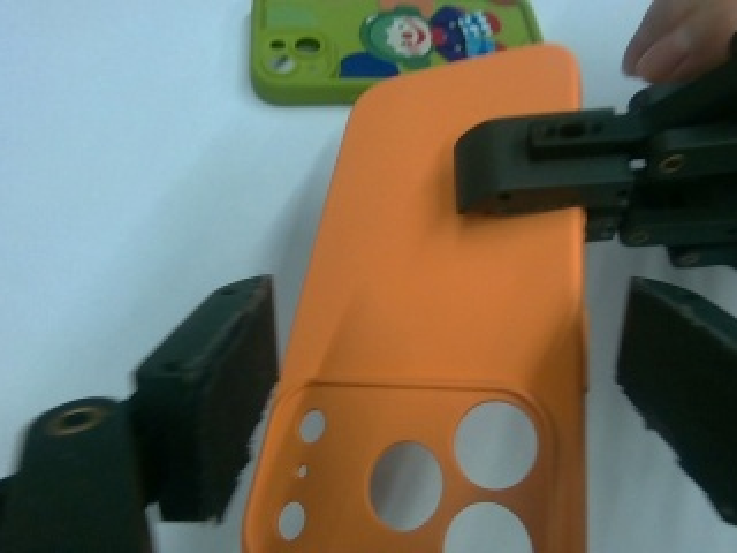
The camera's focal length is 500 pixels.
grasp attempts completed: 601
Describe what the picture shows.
Black gripper fingers are around an orange phone case with camera cutouts, with a green cartoon-print case behind it on a white surface and someone's fingertips at the upper right.
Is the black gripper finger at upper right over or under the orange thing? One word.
Over
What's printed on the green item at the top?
It has a colorful cartoon design with a white face and green hair.
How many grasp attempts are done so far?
601 grasp attempts
Between the orange phone case at (447,312) and the spot at (404,312), what's the distance in m?
~0.009 m
The orange phone case at (447,312) is how far from the camera in m?
~0.098 m
For this image, is the spot at (335,273) less than 0.061 m away from the camera?
no
